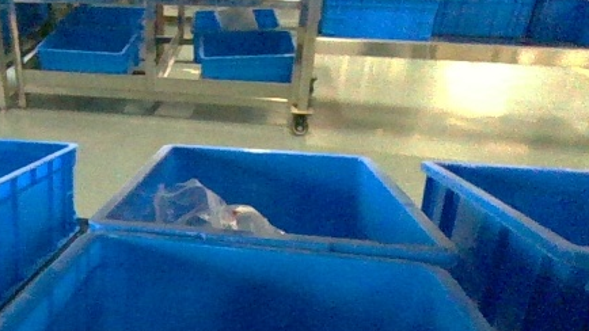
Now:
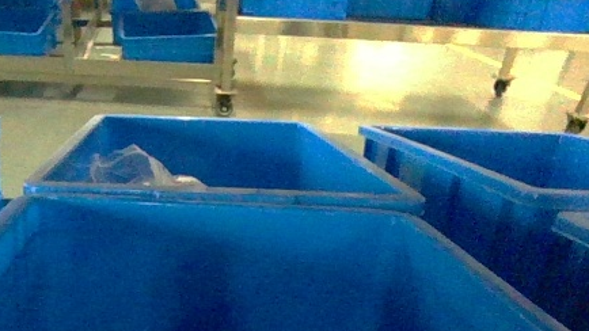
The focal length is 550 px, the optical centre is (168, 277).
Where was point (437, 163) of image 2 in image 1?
[488, 210]
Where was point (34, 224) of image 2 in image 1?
[96, 258]
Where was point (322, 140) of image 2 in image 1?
[377, 179]
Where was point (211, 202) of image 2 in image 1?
[253, 246]
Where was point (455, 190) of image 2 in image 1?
[503, 239]
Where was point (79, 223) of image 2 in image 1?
[135, 258]
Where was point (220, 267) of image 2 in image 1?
[258, 305]
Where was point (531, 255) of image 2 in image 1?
[566, 310]
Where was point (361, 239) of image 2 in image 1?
[391, 287]
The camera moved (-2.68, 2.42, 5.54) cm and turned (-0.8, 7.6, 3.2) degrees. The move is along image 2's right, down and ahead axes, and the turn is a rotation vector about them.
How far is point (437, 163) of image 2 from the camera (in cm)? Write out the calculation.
Match in image 1: (488, 210)
Lens distortion: small
With the camera's turn undone = (488, 210) rotated by (0.8, -7.6, -3.2) degrees = (393, 192)
Shift in x = 393 - 437 = -44 px
Pixels from centre = 393 - 168 = 225 px
Depth = (focal length * move right - pixels from centre * move ahead) / shift = (550 * (-2.68) - 225 * 5.54) / (-44) = (-1474 - 1246.5) / (-44) = -2720.5 / (-44) = 61.8 cm
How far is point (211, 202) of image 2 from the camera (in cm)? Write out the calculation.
Match in image 1: (253, 246)
Lens distortion: small
With the camera's turn undone = (253, 246) rotated by (0.8, -7.6, -3.2) degrees = (177, 236)
Shift in x = 177 - 211 = -34 px
Pixels from centre = 177 - 168 = 9 px
Depth = (focal length * move right - pixels from centre * move ahead) / shift = (550 * (-2.68) - 9 * 5.54) / (-34) = (-1474 - 49.86) / (-34) = -1523.86 / (-34) = 44.8 cm
